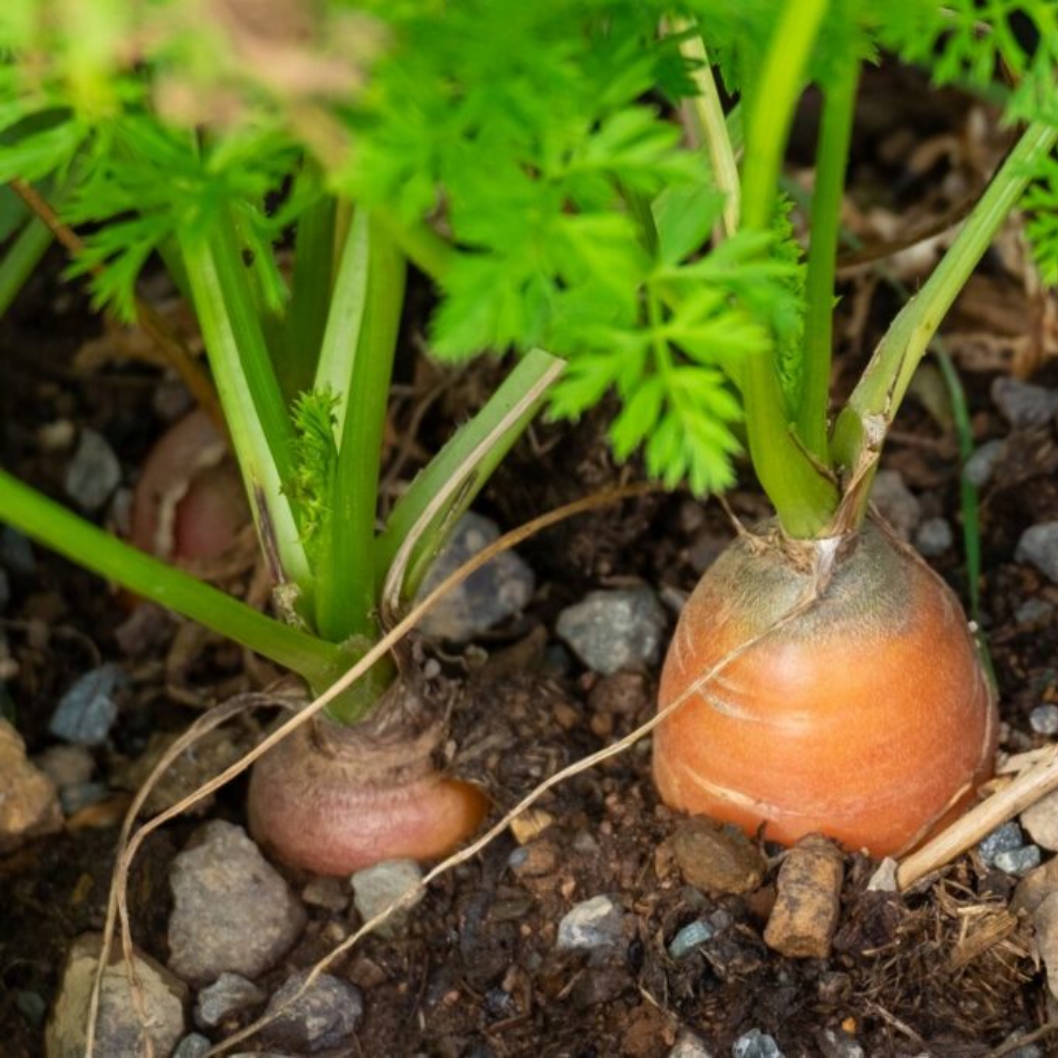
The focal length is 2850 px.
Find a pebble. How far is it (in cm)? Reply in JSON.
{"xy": [228, 908], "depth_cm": 35.3}
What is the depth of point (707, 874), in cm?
34.4
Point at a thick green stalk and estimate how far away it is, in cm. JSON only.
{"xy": [962, 261], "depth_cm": 32.5}
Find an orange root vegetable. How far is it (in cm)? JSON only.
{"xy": [824, 699], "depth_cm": 33.7}
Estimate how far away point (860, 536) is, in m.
0.339
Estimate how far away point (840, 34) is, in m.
0.283
